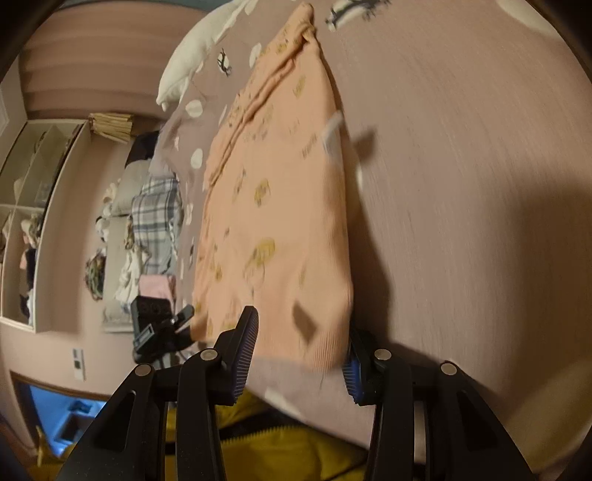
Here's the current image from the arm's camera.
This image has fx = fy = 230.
**Work out how far the point at (291, 116) is from the camera's viewpoint. Reply in plain English.**
Close to 15.4 cm.

**What depth does the camera see the point at (321, 101) at? Reply in plain English.**
It's about 11.6 cm away.

**Please report the distance between the lens and the point at (289, 310). Reply in plain English.**
11.6 cm from the camera.

**Seen from the camera, which is farther off, the point at (291, 332) or the point at (135, 182)? Reply in plain English.**
The point at (135, 182) is further away.

**Find the depth of the point at (118, 209). Reply in plain English.**
About 105.6 cm from the camera.

**If I'm looking through this camera, how far away is the point at (189, 75)? Reply in plain English.**
Maybe 53.1 cm.

**Please give distance of the point at (135, 182) from the point at (189, 75). Reply in plain English.**
It comes to 81.4 cm.

